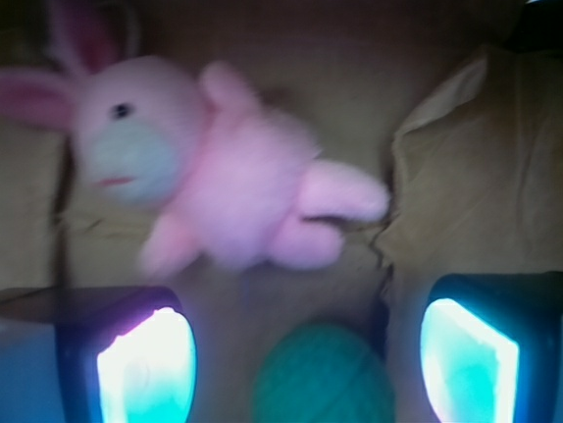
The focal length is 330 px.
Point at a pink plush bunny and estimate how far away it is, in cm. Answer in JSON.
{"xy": [234, 178], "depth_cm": 7.5}
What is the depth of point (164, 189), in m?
0.070
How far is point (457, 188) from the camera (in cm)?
10.9
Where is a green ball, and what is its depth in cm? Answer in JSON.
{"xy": [322, 374], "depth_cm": 7.9}
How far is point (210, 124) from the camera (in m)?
0.076
